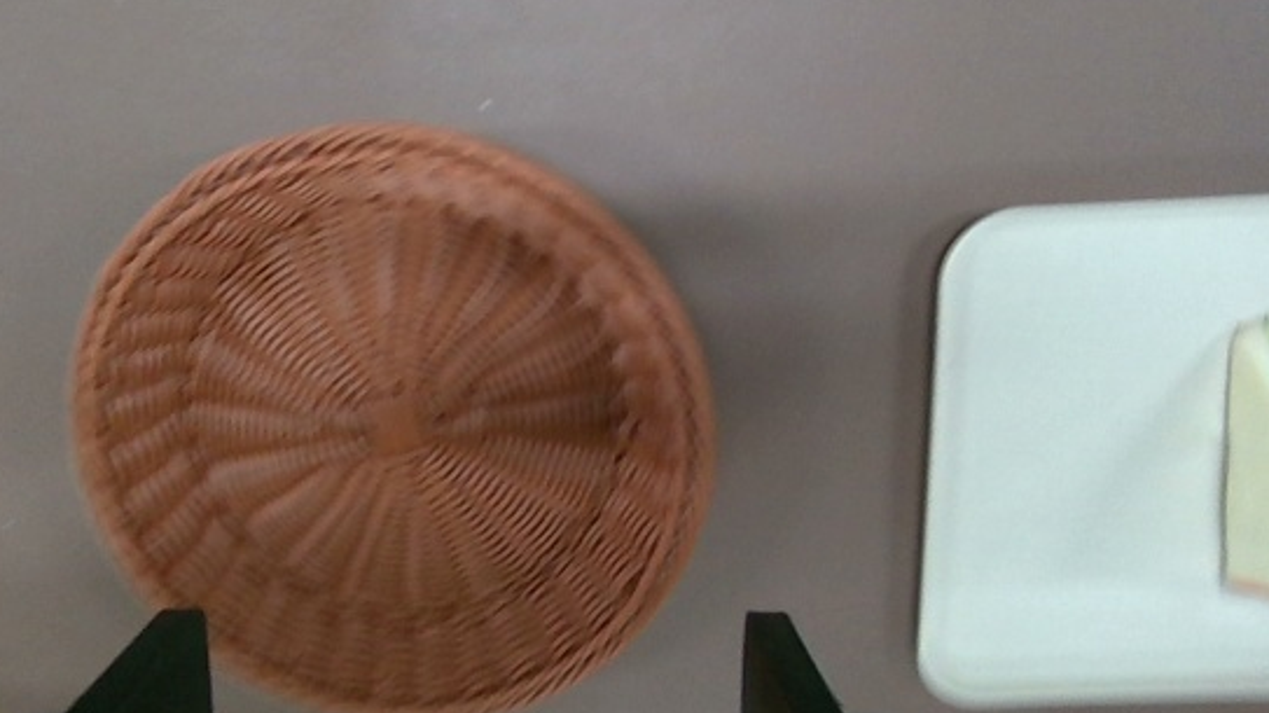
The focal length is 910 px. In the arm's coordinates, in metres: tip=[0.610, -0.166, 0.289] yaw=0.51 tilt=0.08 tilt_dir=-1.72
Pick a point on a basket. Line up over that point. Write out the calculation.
Basket: at (393, 424)
Spot straight below the gripper: (549, 310)
Offset right in the image ≈ -0.078 m
Offset up in the image ≈ -0.056 m
Image right, in the arm's axes = (cos(yaw), sin(yaw)) = (cos(0.51), sin(0.51)) = (0.873, 0.488)
Image up, in the arm's axes = (-sin(yaw), cos(yaw)) = (-0.488, 0.873)
Move = offset right * image right + offset up * image up = -0.078 * (0.873, 0.488) + (-0.056) * (-0.488, 0.873) = (-0.041, -0.087) m
Goal = tip + move = (0.610, -0.166) + (-0.041, -0.087) = (0.569, -0.253) m
Distance to move = sqrt((-0.041)^2 + (-0.087)^2) = 0.096 m
Lined up to begin with (within 0.02 m)? 0.096 >= 0.02, so no
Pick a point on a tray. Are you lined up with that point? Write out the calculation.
Tray: at (1071, 459)
Spot straight below the gripper: (549, 310)
Offset right in the image ≈ 0.262 m
Offset up in the image ≈ -0.081 m
Image right, in the arm's axes = (cos(yaw), sin(yaw)) = (cos(0.51), sin(0.51)) = (0.873, 0.488)
Image up, in the arm's axes = (-sin(yaw), cos(yaw)) = (-0.488, 0.873)
Move = offset right * image right + offset up * image up = 0.262 * (0.873, 0.488) + (-0.081) * (-0.488, 0.873) = (0.268, 0.057) m
Goal = tip + move = (0.610, -0.166) + (0.268, 0.057) = (0.878, -0.109) m
Distance to move = sqrt(0.268^2 + 0.057^2) = 0.274 m
Lined up (within 0.02 m)? 0.274 >= 0.02, so no
